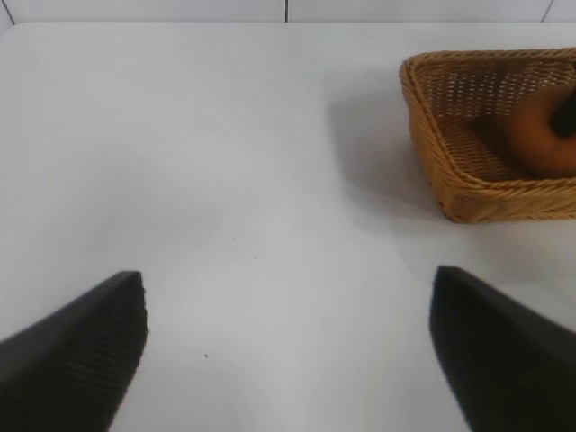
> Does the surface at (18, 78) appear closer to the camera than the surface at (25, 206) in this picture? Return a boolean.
False
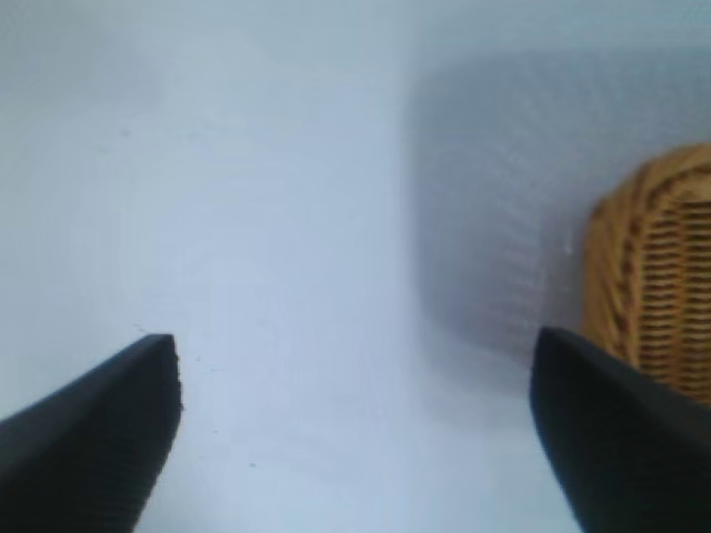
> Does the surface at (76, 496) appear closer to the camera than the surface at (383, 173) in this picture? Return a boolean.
True
